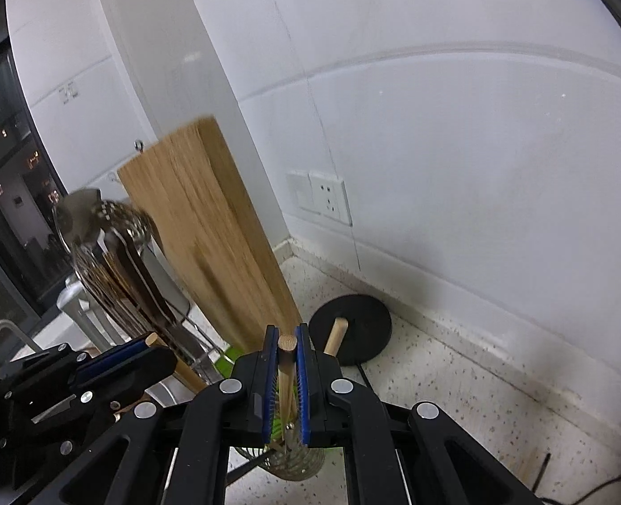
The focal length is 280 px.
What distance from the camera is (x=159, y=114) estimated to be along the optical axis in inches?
17.65

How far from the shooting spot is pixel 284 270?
707mm

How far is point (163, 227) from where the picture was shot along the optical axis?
10.94 inches

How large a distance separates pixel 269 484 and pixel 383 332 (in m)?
0.32

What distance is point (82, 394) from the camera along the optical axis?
0.259 ft

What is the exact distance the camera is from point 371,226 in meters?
0.45

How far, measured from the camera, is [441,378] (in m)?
0.37

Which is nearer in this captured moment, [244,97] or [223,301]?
[223,301]

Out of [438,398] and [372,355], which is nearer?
[438,398]

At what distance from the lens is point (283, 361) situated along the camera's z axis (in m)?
0.11

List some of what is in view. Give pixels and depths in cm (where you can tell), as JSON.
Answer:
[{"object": "cup", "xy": [293, 460]}, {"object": "speckled counter", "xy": [449, 392], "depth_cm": 34.1}]

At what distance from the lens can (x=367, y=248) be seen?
488 millimetres

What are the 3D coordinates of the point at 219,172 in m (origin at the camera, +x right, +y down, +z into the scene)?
(-0.054, -0.049, 0.154)

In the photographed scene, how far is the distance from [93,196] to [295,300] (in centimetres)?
45.5

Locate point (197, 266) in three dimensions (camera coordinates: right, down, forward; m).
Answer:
(-0.122, 0.015, 0.279)

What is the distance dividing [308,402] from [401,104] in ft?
1.00

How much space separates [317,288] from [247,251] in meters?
0.45
